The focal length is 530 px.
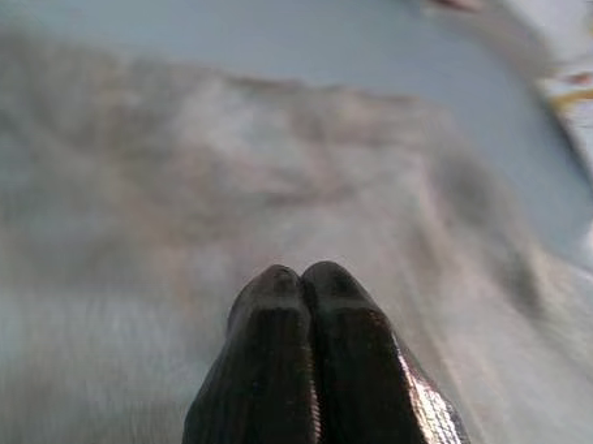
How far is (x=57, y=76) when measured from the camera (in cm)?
13.3

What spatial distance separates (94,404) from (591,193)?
0.225 metres

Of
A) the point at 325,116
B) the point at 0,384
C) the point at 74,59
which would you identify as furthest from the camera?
the point at 325,116

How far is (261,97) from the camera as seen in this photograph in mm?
171

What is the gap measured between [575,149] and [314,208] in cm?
16.6

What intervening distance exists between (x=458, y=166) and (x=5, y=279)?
160 millimetres

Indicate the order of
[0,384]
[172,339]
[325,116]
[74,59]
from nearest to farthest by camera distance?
[0,384]
[172,339]
[74,59]
[325,116]

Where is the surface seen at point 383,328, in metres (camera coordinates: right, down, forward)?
(0.011, 0.014, 0.070)

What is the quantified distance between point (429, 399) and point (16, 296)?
0.077 metres

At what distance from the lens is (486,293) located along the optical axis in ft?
0.563

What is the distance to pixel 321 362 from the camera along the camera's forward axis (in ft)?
0.222

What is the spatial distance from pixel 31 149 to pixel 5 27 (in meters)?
0.041

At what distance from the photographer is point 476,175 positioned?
204 millimetres

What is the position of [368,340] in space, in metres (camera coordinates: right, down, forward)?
(0.009, 0.015, 0.067)

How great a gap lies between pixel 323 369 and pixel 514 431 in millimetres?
100

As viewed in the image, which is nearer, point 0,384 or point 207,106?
point 0,384

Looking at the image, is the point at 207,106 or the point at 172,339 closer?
the point at 172,339

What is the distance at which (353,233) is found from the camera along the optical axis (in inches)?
6.22

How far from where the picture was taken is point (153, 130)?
5.47 inches

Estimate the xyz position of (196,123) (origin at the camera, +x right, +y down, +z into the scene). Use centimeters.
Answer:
(-2.9, -2.8, 14.9)

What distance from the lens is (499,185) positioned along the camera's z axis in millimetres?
206

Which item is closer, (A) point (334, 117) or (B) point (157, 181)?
(B) point (157, 181)

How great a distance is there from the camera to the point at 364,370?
64 mm
